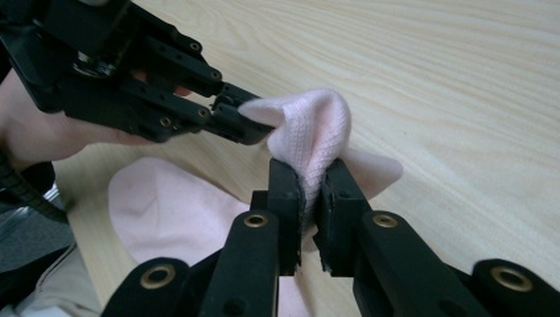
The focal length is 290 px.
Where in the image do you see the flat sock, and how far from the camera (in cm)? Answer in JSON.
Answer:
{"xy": [171, 204], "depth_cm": 22.0}

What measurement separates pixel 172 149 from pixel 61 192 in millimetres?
125

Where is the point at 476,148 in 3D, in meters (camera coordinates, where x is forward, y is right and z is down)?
(0.184, 0.127, -0.006)

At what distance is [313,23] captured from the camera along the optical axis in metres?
0.288

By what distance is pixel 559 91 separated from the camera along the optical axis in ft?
0.610

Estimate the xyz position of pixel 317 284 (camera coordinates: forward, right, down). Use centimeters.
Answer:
(17.3, 2.3, 7.6)

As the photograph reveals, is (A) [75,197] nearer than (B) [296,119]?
No

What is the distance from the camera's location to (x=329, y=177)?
0.089 metres

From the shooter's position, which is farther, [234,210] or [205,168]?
[205,168]

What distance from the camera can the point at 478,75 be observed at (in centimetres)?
20.8

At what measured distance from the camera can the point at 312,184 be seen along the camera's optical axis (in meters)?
0.094

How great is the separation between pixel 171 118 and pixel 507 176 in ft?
0.659

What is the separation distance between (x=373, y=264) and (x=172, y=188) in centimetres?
19.6

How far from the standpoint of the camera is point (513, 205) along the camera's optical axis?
0.535 feet

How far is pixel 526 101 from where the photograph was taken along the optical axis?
0.621ft

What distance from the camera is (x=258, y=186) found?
0.713 ft

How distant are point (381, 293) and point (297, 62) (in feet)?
0.772

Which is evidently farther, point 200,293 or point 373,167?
point 373,167
